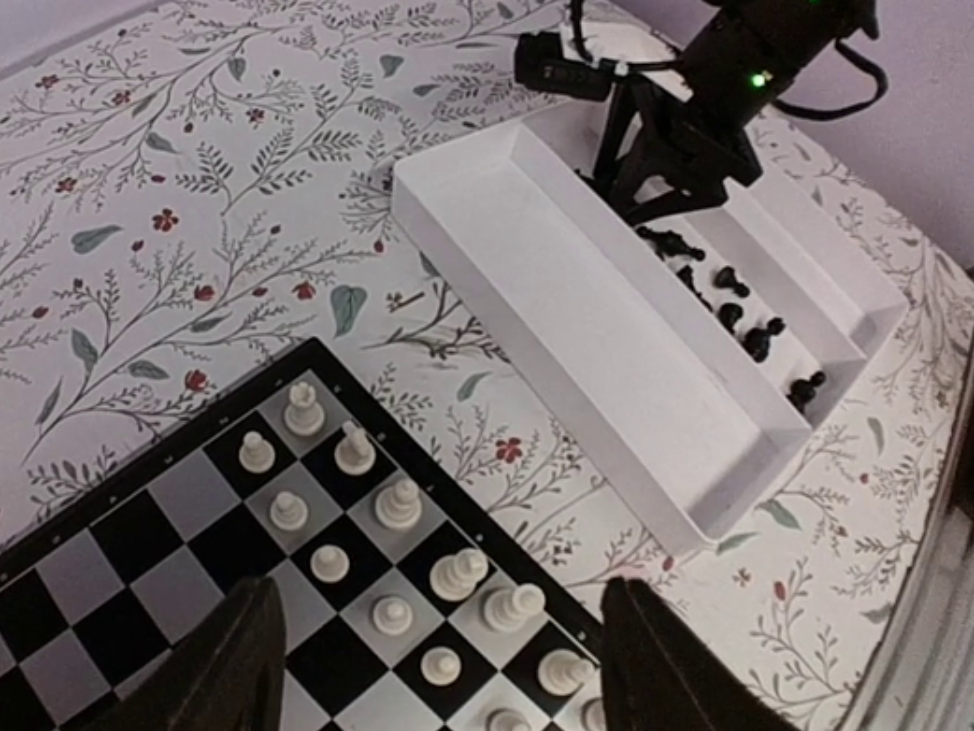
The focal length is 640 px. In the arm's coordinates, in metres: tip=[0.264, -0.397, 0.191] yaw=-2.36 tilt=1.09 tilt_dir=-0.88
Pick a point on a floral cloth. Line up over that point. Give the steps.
Floral cloth: pixel (81, 249)
Going straight down, the gripper lands at: (372, 660)
Offset right in the picture ≈ -0.183 m
Offset up in the picture ≈ 0.204 m
Picture right, in the arm's axes = (cos(yaw), sin(yaw)) = (cos(-2.36), sin(-2.36)) = (-0.710, -0.704)
Picture up, in the arm's axes = (-sin(yaw), cos(yaw)) = (0.704, -0.710)
Move = offset right × picture right + offset up × picture up = -0.183 × (-0.710, -0.704) + 0.204 × (0.704, -0.710) = (0.274, -0.016) m
New position = tip + move = (0.264, -0.397) + (0.274, -0.016) = (0.538, -0.413) m
Distance to move = √(0.274² + (-0.016)²) = 0.274 m
Lined up already (within 0.02 m)? 0.274 ≥ 0.02, so no
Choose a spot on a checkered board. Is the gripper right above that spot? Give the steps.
Checkered board: pixel (57, 627)
Going straight down, the gripper lands at: (372, 660)
Offset right in the picture ≈ -0.134 m
Offset up in the picture ≈ -0.004 m
Picture right, in the arm's axes = (cos(yaw), sin(yaw)) = (cos(-2.36), sin(-2.36)) = (-0.710, -0.704)
Picture up, in the arm's axes = (-sin(yaw), cos(yaw)) = (0.704, -0.710)
Move = offset right × picture right + offset up × picture up = -0.134 × (-0.710, -0.704) + (-0.004) × (0.704, -0.710) = (0.092, 0.097) m
New position = tip + move = (0.264, -0.397) + (0.092, 0.097) = (0.356, -0.300) m
Distance to move = √(0.092² + 0.097²) = 0.134 m
Lined up (within 0.02 m)? 0.134 ≥ 0.02, so no
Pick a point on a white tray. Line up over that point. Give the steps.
White tray: pixel (692, 427)
Going straight down, the gripper lands at: (372, 660)
Offset right in the picture ≈ 0.170 m
Offset up in the picture ≈ 0.119 m
Picture right, in the arm's axes = (cos(yaw), sin(yaw)) = (cos(-2.36), sin(-2.36)) = (-0.710, -0.704)
Picture up, in the arm's axes = (-sin(yaw), cos(yaw)) = (0.704, -0.710)
Move = offset right × picture right + offset up × picture up = 0.170 × (-0.710, -0.704) + 0.119 × (0.704, -0.710) = (-0.037, -0.204) m
New position = tip + move = (0.264, -0.397) + (-0.037, -0.204) = (0.227, -0.601) m
Distance to move = √((-0.037)² + (-0.204)²) = 0.207 m
Lined up already (within 0.02 m)? 0.207 ≥ 0.02, so no
